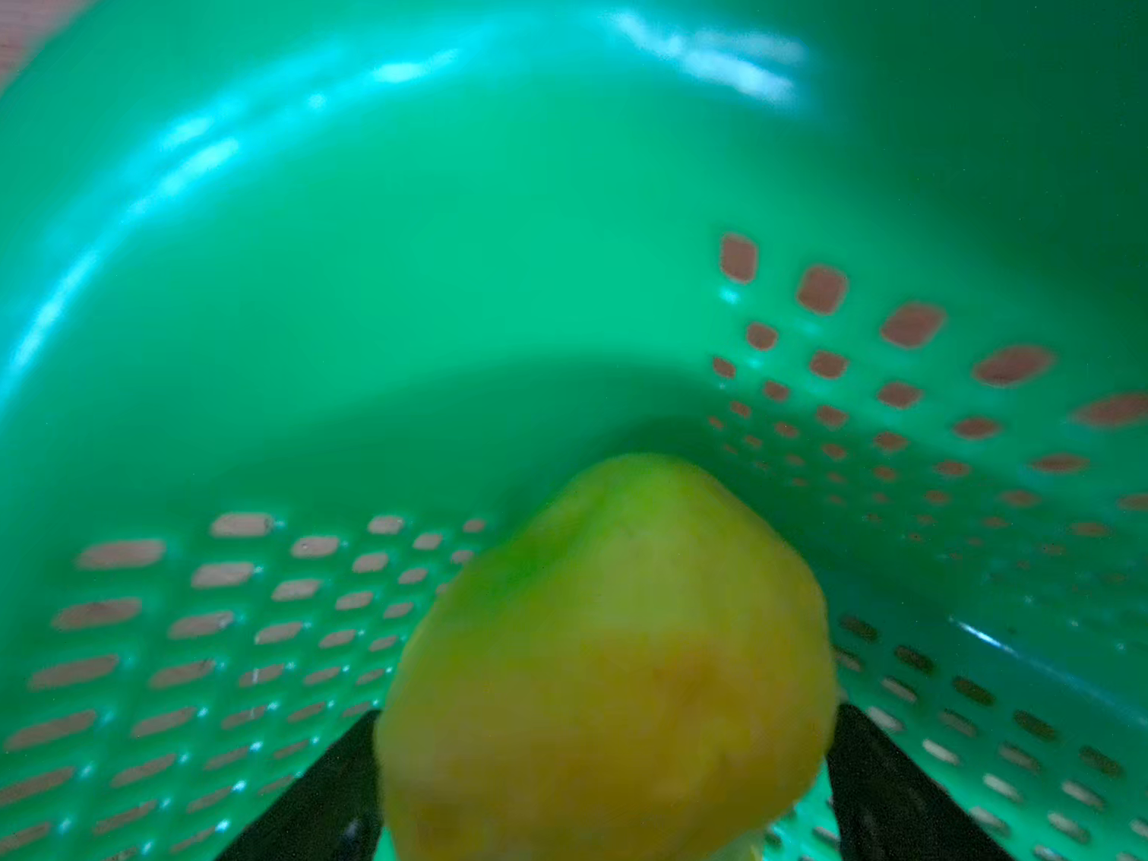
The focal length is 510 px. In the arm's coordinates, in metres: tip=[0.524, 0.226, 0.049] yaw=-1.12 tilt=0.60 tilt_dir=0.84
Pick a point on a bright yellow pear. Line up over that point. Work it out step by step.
Bright yellow pear: pixel (605, 723)
Where the gripper would land: (616, 736)
Offset right in the picture ≈ 0.005 m, ignoring height (the point only appears left of the landing spot because of the viewpoint)
Offset up in the picture ≈ 0.013 m
Picture right, in the arm's axes = (cos(yaw), sin(yaw)) = (cos(-1.12), sin(-1.12)) = (0.436, -0.900)
Picture up, in the arm's axes = (-sin(yaw), cos(yaw)) = (0.900, 0.436)
Move = offset right · picture right + offset up · picture up = 0.005 · (0.436, -0.900) + 0.013 · (0.900, 0.436) = (0.014, 0.001) m
Target = tip + move = (0.524, 0.226) + (0.014, 0.001) = (0.538, 0.227) m
Distance to move = √(0.014² + 0.001²) = 0.014 m
Already lined up (within 0.02 m)? 0.014 < 0.02, so yes
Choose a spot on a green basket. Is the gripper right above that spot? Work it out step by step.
Green basket: pixel (327, 264)
Where the gripper would land: (616, 736)
Offset right in the picture ≈ -0.015 m
Offset up in the picture ≈ 0.063 m
Picture right, in the arm's axes = (cos(yaw), sin(yaw)) = (cos(-1.12), sin(-1.12)) = (0.436, -0.900)
Picture up, in the arm's axes = (-sin(yaw), cos(yaw)) = (0.900, 0.436)
Move = offset right · picture right + offset up · picture up = -0.015 · (0.436, -0.900) + 0.063 · (0.900, 0.436) = (0.050, 0.041) m
Target = tip + move = (0.524, 0.226) + (0.050, 0.041) = (0.574, 0.267) m
Distance to move = √(0.050² + 0.041²) = 0.065 m
Lined up (within 0.02 m)? 0.065 ≥ 0.02, so no
